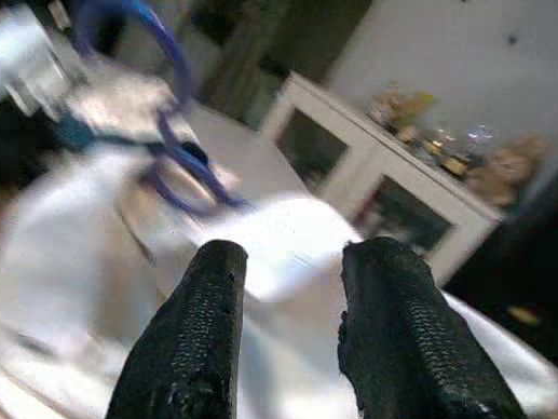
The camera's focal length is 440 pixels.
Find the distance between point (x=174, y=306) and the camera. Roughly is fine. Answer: roughly 70 mm
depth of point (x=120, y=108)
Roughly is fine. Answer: roughly 786 mm
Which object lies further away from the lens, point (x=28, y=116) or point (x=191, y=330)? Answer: point (x=28, y=116)
